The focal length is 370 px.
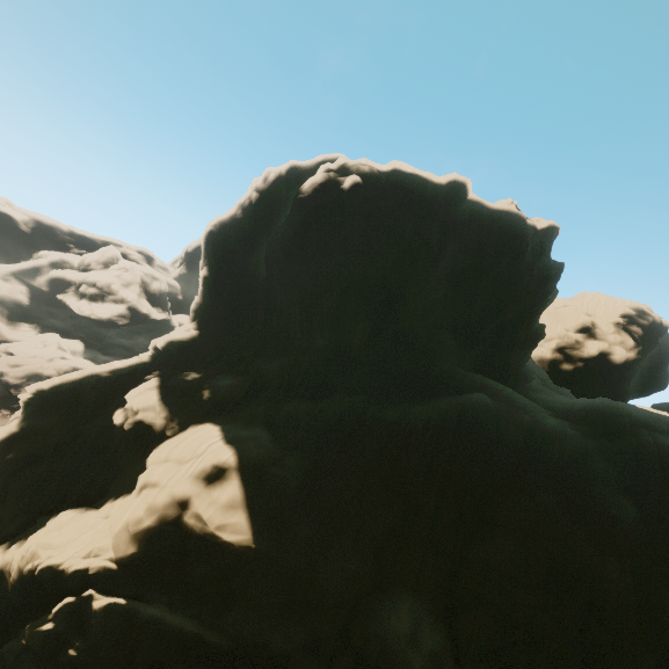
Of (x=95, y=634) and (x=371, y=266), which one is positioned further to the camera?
(x=371, y=266)

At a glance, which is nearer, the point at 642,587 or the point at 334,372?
the point at 642,587

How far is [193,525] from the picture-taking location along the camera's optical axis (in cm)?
2142

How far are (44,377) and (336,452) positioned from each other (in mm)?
55222

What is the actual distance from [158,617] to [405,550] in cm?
1434

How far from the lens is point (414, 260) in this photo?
30.7 m

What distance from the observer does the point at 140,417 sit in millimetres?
27166

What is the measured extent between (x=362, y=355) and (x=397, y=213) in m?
12.6

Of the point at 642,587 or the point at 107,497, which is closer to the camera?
the point at 642,587

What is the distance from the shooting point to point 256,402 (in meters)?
30.9

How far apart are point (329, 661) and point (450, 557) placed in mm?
8895

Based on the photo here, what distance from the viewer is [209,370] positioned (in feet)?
104

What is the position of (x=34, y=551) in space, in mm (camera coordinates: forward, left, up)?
(21608, 17054, -12264)

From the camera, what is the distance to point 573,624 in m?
18.5

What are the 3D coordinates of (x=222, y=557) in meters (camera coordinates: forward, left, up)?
(20.84, 6.17, -12.19)

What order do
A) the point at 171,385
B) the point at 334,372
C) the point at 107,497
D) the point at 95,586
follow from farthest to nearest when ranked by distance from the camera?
the point at 334,372
the point at 171,385
the point at 107,497
the point at 95,586

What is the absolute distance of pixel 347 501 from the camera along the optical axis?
80.9ft

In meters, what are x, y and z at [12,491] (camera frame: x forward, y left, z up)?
(26.75, 22.75, -10.98)

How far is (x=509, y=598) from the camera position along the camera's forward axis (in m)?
19.8

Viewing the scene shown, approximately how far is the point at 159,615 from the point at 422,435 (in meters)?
19.0

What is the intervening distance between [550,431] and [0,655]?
35422mm

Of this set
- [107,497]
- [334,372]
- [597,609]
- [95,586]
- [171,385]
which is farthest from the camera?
[334,372]

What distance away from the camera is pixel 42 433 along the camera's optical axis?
93.5 ft
